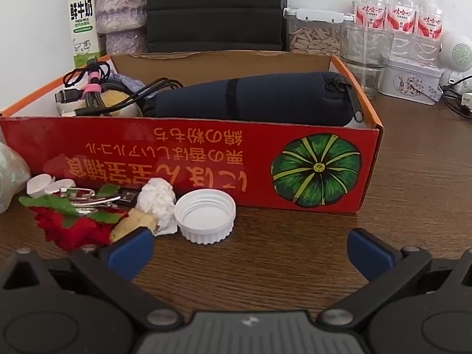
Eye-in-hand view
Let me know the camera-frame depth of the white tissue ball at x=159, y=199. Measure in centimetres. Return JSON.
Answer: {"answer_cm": 19.4}
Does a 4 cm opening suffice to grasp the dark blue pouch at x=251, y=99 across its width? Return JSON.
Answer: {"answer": true}
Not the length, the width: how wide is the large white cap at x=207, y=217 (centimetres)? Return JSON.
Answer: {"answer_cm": 4.0}
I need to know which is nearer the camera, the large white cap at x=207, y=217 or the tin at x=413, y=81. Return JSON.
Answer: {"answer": "large white cap"}
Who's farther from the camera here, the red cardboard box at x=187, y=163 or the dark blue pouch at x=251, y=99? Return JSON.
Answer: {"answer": "red cardboard box"}
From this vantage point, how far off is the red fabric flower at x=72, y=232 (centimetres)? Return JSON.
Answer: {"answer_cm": 14.8}
